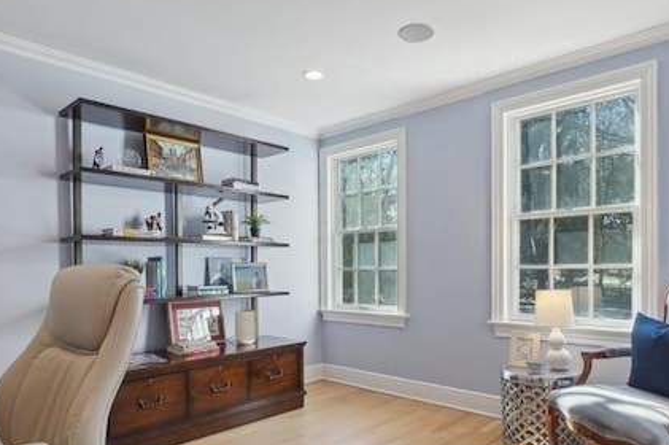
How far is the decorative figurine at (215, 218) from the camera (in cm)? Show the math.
Opposite edges: (214, 199), (217, 234)
Physical span ≈ 26.7 cm
Apparent span = sqrt((217 - 214)^2 + (234 - 199)^2) = 35 px
Focal length ≈ 490 px
Distance = focal length * physical span / apparent span = 490 * 26.7 / 35 = 373.8 cm
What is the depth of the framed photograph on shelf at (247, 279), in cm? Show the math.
Opposite edges: (231, 277), (268, 277)
Physical span ≈ 30.7 cm
Apparent span = 268 - 231 = 37 px
Distance = focal length * physical span / apparent span = 490 * 30.7 / 37 = 406.6 cm
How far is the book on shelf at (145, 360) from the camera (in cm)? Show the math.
Opposite edges: (128, 365), (167, 359)
Physical span ≈ 26.2 cm
Apparent span = sqrt((167 - 128)^2 + (365 - 359)^2) = 39 px
Distance = focal length * physical span / apparent span = 490 * 26.2 / 39 = 329.2 cm
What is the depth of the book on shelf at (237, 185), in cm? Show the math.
Opposite edges: (221, 181), (259, 187)
Physical span ≈ 29.8 cm
Apparent span = sqrt((259 - 221)^2 + (187 - 181)^2) = 38 px
Distance = focal length * physical span / apparent span = 490 * 29.8 / 38 = 384.3 cm
